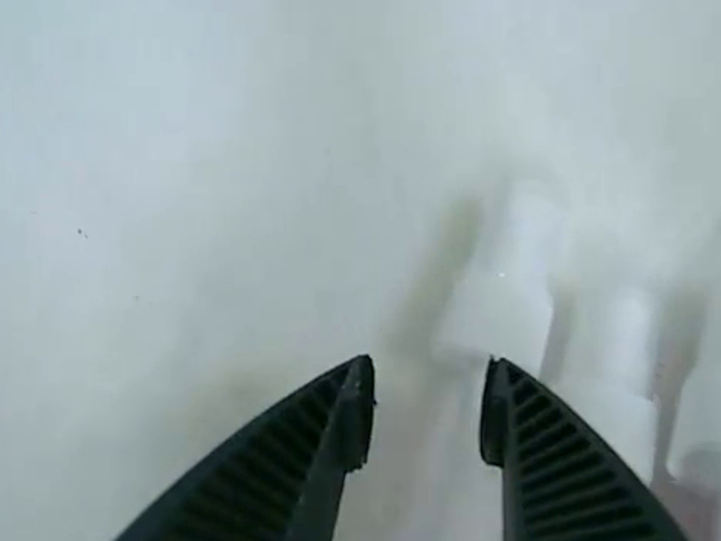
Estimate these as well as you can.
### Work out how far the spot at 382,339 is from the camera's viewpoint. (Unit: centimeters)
17 centimeters

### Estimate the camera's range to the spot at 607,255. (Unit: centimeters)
17 centimeters

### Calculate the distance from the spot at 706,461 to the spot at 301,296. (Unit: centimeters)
10 centimeters

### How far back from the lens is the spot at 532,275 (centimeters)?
16 centimeters

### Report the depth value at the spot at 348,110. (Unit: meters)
0.20 meters

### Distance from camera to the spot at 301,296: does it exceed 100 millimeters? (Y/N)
Y

